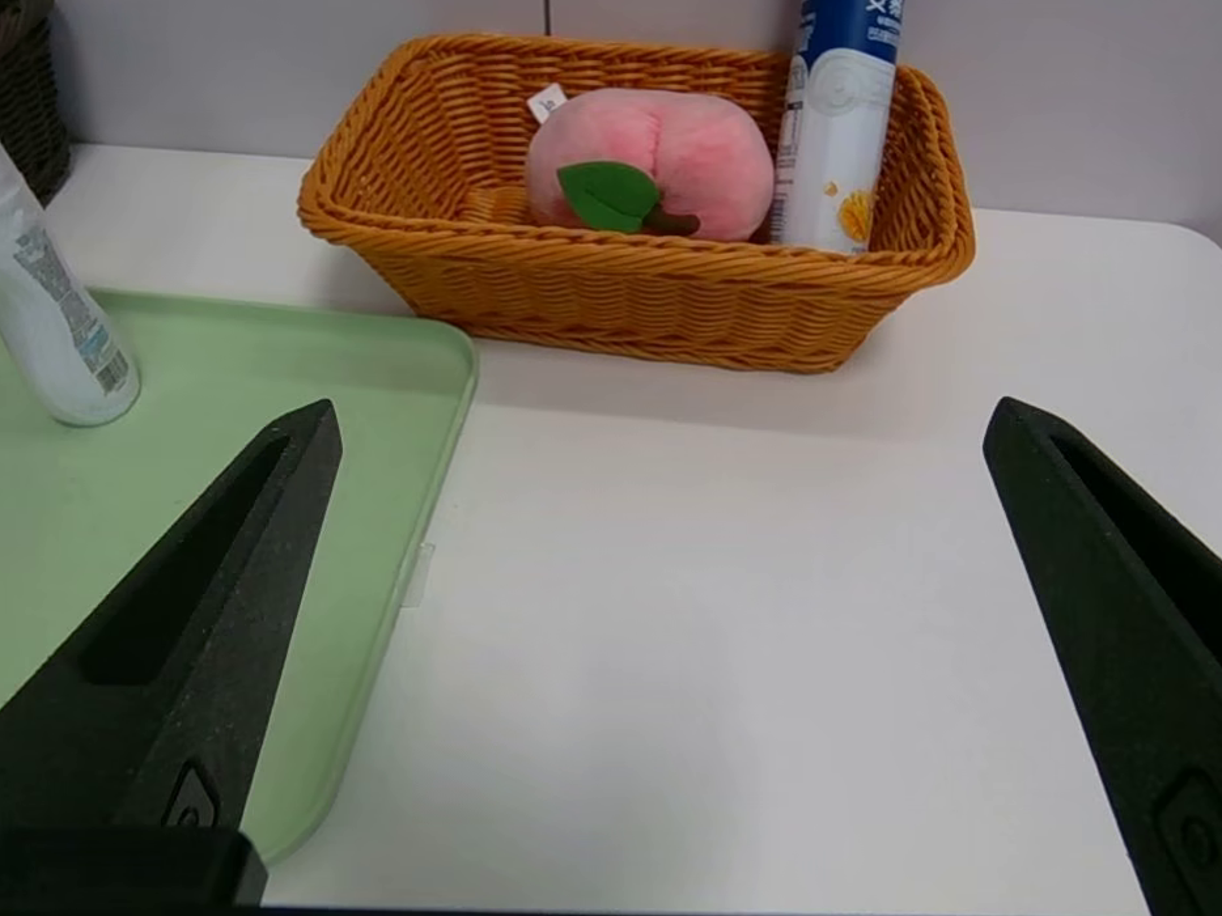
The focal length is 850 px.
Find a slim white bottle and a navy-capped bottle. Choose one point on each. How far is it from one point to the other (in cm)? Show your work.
Slim white bottle: at (18, 288), depth ≈ 34.1 cm
Navy-capped bottle: at (835, 132), depth ≈ 39.3 cm
Difference across the image ≈ 35.4 cm
Depth difference = 39.3 − 34.1 = 5.2 cm
Straight-line distance = √(difference across the image² + depth difference²) = √(35.4² + 5.2²) = 35.8 cm
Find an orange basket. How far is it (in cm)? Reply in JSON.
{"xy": [632, 301], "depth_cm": 38.4}
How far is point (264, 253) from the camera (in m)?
0.496
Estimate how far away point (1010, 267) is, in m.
0.484
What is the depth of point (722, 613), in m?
0.334
